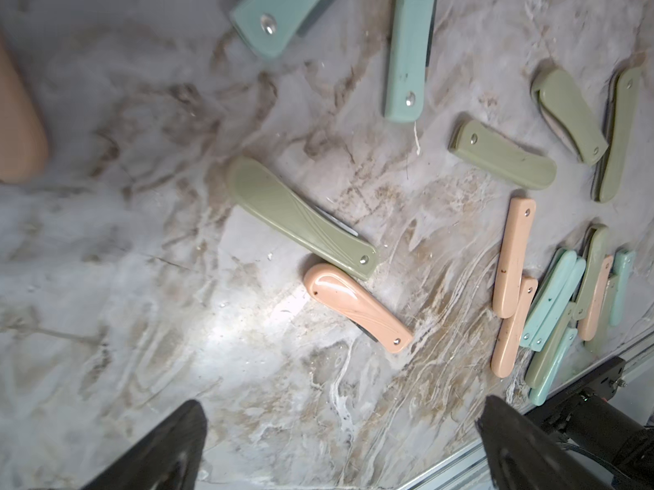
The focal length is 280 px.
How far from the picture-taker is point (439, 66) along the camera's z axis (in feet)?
0.527

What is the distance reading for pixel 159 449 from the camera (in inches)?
2.89

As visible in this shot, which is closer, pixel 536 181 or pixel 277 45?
pixel 277 45

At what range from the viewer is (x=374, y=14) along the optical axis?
0.142 m

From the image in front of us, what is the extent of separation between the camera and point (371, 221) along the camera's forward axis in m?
0.176

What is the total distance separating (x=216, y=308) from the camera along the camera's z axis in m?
0.159

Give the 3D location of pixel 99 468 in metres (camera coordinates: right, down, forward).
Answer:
(-0.130, 0.120, 0.163)

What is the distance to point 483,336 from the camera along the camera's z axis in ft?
0.808

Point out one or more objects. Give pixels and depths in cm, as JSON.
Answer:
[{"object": "sage green knife", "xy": [295, 216], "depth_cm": 14.7}, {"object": "pink knife", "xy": [355, 312], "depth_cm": 17.7}]

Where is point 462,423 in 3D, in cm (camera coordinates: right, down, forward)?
(14.2, 17.4, 27.6)

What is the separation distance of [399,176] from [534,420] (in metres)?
0.350

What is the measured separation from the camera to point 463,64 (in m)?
0.165

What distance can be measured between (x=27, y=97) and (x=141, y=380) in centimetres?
13.0

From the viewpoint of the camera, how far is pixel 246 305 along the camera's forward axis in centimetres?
16.4

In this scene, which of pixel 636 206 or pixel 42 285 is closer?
pixel 42 285

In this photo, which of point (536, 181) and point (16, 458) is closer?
point (16, 458)

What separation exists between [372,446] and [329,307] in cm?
14.4

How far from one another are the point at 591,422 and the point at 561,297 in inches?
7.41
